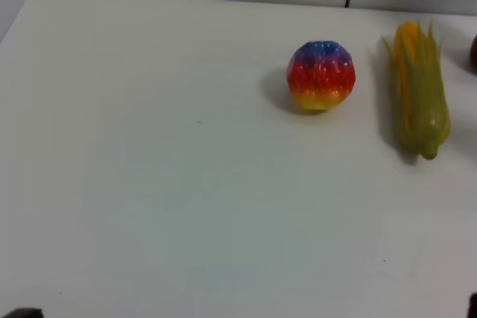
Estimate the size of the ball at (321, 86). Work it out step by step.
True span ≈ 6.9 cm
Edge pixels: (321, 41), (321, 111)
Apparent span = 111 − 41 = 70 px
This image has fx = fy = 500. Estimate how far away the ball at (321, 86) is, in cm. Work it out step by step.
Depth = focal length × true span / apparent span = 500 × 6.9 / 70 = 49.3 cm
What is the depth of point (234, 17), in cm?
64.0
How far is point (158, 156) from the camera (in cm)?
48.0
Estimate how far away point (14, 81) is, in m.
0.55
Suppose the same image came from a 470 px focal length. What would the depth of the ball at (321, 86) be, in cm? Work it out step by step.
Depth = focal length × true span / apparent span = 470 × 6.9 / 70 = 46.3 cm
